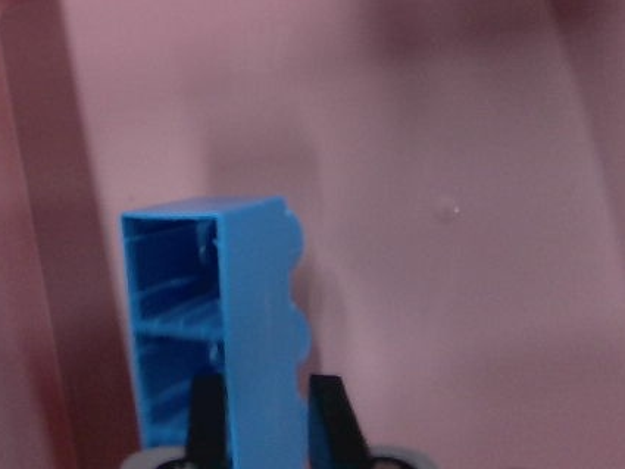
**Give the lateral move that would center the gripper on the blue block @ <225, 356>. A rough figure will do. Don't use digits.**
Left by eleven millimetres.

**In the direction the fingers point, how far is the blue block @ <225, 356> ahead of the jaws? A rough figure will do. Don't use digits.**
Sixteen millimetres.

